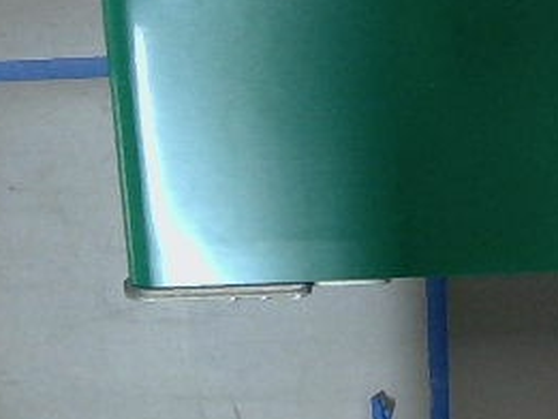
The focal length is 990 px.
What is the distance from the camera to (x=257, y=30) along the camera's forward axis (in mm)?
401

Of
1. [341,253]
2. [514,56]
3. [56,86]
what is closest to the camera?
[514,56]

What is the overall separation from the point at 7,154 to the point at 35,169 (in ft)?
0.050

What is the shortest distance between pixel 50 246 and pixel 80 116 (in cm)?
6.9

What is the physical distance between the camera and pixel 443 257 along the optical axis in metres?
0.418

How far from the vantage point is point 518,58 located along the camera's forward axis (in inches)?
15.51

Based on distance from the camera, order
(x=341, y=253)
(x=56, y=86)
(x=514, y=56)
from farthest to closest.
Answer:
(x=56, y=86) > (x=341, y=253) > (x=514, y=56)

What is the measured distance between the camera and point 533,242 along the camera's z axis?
16.27 inches

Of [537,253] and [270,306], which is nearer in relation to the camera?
[537,253]

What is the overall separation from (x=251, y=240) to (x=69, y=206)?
12.2 cm

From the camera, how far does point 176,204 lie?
423mm

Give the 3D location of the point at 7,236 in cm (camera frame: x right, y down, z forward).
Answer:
(-13.4, 1.3, 51.0)

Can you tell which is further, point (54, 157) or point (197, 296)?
point (54, 157)

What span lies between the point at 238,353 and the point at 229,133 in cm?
14.6

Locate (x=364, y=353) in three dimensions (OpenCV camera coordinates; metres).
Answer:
(0.044, 0.073, 0.510)

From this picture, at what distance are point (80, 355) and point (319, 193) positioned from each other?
0.178m

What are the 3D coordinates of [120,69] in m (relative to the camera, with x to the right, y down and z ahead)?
(-0.065, -0.058, 0.411)

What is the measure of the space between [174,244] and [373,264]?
85 mm

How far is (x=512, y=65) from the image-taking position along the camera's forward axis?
395mm

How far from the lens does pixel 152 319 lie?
0.515m

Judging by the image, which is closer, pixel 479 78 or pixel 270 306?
pixel 479 78

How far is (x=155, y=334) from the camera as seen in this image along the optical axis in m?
0.517

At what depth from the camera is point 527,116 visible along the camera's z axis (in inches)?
15.74
